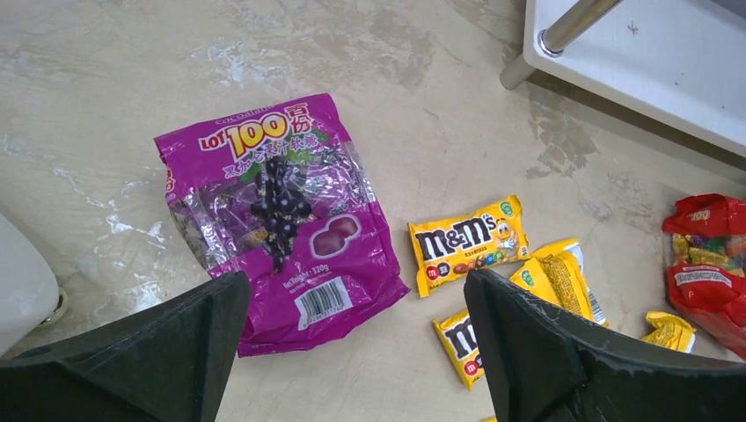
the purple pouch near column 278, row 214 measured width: 12.1 cm
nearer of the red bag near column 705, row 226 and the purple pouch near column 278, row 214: the purple pouch
